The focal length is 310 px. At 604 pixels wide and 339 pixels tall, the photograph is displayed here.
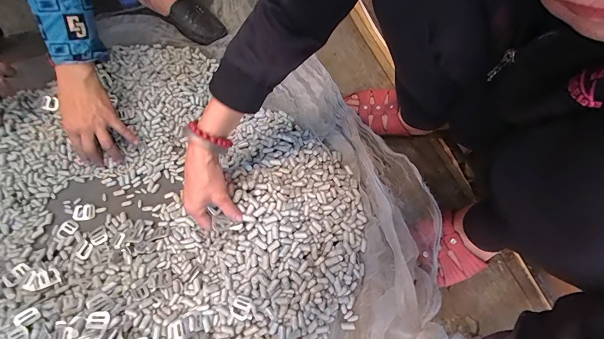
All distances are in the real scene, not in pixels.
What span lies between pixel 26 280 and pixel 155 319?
0.214 metres

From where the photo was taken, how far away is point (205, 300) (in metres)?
0.443

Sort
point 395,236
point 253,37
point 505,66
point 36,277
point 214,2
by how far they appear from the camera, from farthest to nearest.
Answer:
1. point 214,2
2. point 36,277
3. point 395,236
4. point 253,37
5. point 505,66

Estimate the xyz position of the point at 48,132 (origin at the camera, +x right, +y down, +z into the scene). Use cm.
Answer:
(-44.7, -6.5, 54.5)

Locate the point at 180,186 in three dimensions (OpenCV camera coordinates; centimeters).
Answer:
(-21.8, 3.1, 55.2)

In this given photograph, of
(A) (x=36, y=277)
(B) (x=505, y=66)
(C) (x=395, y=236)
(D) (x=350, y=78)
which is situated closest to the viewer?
(B) (x=505, y=66)

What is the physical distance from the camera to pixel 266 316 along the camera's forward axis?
441mm

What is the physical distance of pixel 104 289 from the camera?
0.436 metres

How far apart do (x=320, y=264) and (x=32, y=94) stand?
63.6 centimetres

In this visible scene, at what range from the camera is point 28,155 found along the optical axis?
0.543 meters

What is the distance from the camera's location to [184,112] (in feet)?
1.920

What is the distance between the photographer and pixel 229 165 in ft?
1.776

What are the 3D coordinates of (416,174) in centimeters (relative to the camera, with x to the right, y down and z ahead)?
(17.5, 0.8, 47.2)

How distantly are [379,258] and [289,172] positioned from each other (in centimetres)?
19.7

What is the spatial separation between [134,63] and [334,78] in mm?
413

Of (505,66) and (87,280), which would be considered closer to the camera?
(505,66)

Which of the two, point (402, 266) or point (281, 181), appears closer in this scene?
point (402, 266)

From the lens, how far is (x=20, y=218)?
51.7 cm

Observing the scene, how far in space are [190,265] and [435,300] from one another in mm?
353

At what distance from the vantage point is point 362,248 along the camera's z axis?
0.493 metres

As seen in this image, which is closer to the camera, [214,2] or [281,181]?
[281,181]

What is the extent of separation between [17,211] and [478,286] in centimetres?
75.9

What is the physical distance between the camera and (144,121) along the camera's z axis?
57.0 cm
